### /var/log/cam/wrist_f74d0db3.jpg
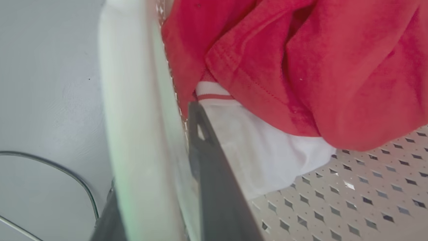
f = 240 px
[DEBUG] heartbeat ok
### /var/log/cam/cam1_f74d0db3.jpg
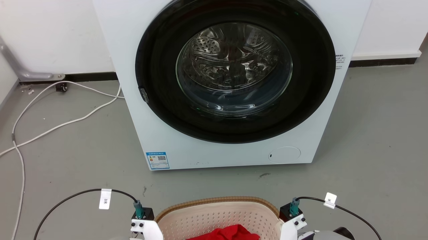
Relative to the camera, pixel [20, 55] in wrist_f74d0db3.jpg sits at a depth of 31 cm.
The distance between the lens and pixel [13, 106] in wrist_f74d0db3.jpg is 33 cm.
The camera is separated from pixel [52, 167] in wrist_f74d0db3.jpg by 38 cm.
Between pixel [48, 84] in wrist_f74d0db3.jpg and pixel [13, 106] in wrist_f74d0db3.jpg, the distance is 7 cm.
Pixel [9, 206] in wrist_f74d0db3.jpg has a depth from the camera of 39 cm.
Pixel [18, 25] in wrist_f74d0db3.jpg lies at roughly 30 cm from the camera.
